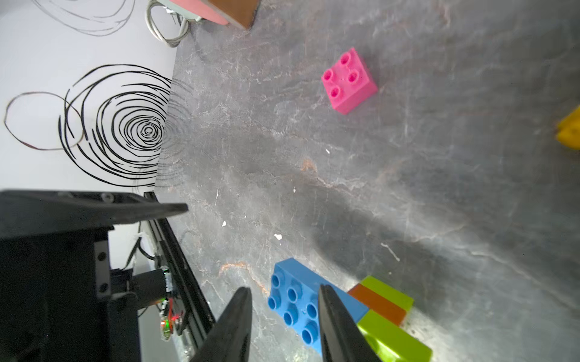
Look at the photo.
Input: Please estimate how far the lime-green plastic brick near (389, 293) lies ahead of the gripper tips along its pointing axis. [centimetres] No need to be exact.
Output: 3 centimetres
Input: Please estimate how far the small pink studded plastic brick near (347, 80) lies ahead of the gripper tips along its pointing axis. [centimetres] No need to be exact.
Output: 10 centimetres
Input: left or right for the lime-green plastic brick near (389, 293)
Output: Right
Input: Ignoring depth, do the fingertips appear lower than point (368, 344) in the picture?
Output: No
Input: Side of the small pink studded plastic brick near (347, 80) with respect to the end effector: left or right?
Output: Right
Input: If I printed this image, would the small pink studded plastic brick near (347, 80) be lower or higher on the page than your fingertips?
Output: Higher
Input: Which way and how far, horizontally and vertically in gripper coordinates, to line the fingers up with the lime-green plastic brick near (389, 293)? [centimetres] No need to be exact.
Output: Right: 7 centimetres and down: 4 centimetres
